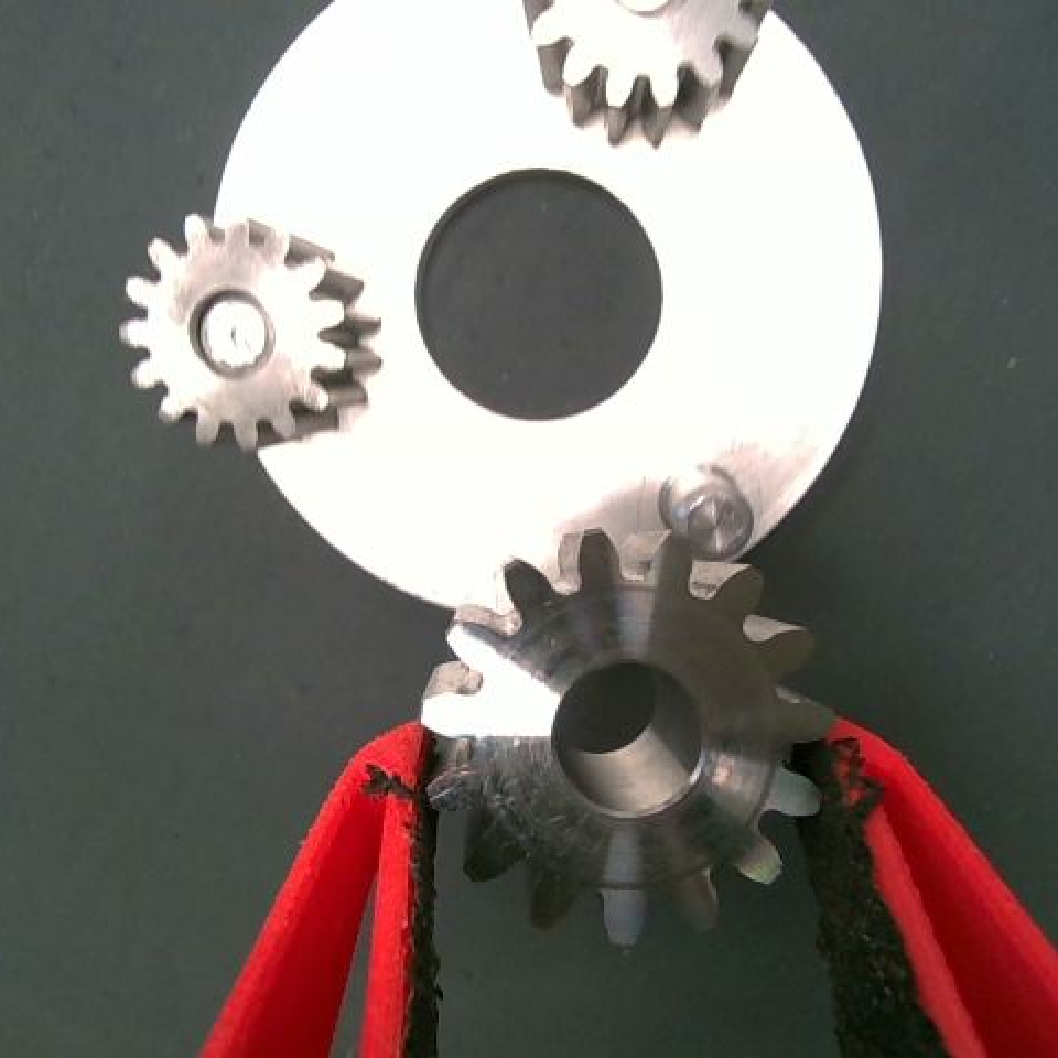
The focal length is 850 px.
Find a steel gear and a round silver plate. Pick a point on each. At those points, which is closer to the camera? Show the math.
Steel gear: at (635, 60), depth: about 14.2 cm
Round silver plate: at (402, 104), depth: about 17.0 cm
Comparison: 14.2 < 17.0
Closer: steel gear
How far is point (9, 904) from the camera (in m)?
0.218
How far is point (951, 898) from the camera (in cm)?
7.2
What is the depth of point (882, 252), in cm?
17.8
